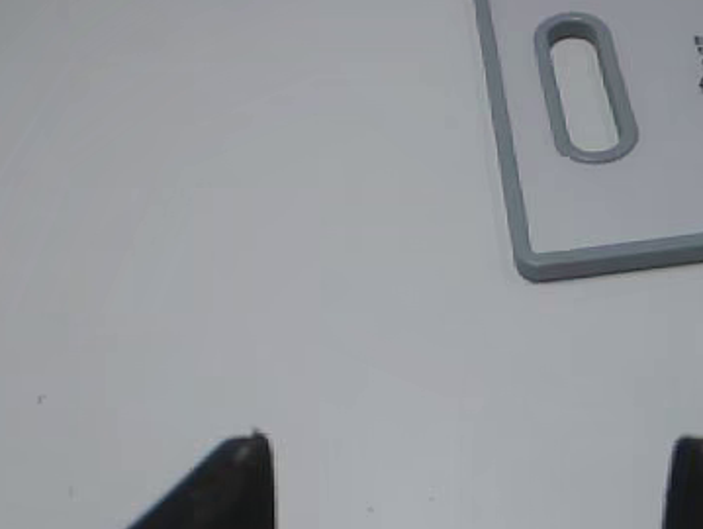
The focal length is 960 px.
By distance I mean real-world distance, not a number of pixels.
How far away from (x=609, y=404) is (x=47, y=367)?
0.239m

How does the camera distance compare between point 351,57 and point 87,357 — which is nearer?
point 87,357

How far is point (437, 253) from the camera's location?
429mm

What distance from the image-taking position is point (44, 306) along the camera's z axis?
0.455 metres

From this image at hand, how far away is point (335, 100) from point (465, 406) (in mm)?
198

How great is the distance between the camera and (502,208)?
437 mm

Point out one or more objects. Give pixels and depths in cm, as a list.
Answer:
- board (700, 183): 41.8 cm

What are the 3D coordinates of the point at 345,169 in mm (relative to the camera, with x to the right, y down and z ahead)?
(-3, -47, 472)

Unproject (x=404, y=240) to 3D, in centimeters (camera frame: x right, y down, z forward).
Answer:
(2.4, -1.1, 43.7)

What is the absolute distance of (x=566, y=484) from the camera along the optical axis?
0.349 meters

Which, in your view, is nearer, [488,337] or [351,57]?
[488,337]

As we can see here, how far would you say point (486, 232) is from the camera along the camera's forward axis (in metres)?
0.430

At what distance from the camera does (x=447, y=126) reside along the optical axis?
1.568ft

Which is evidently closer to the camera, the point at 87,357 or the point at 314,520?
the point at 314,520

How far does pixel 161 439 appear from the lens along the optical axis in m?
0.397

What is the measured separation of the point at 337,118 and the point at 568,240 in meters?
0.147

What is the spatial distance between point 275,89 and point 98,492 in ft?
0.761

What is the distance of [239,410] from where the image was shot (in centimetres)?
39.8
